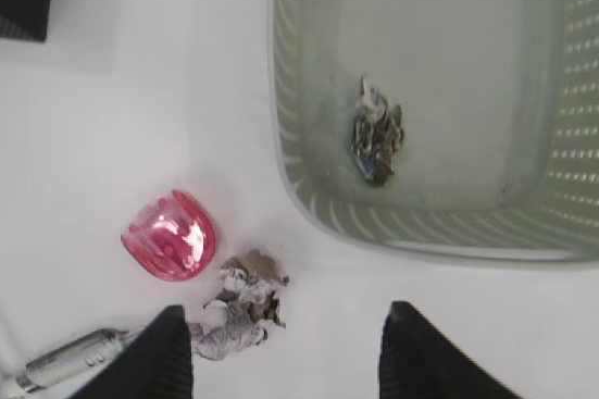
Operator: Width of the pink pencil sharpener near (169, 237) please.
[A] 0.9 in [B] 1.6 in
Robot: [B] 1.6 in
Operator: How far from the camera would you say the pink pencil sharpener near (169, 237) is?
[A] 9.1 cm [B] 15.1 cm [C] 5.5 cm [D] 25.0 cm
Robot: [D] 25.0 cm
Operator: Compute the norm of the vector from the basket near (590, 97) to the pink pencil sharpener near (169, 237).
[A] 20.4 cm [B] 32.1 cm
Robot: [A] 20.4 cm
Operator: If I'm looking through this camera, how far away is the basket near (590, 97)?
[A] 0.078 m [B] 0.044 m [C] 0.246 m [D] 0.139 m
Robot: [C] 0.246 m
